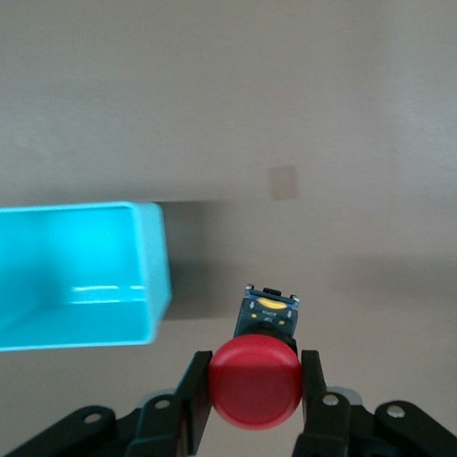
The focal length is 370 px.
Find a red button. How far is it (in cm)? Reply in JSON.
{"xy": [254, 370], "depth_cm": 13.8}
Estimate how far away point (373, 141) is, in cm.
31.7
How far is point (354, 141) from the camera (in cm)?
31.7
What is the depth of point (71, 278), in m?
0.338
